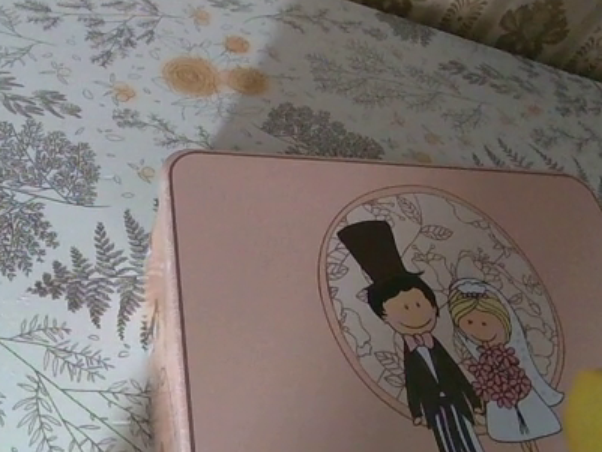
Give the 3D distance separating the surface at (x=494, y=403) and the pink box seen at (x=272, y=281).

4.0 inches

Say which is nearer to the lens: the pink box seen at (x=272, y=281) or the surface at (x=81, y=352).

the pink box seen at (x=272, y=281)

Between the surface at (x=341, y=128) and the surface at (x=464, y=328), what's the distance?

8.3 inches

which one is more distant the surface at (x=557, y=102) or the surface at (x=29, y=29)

the surface at (x=557, y=102)

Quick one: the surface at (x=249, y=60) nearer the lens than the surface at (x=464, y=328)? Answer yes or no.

no

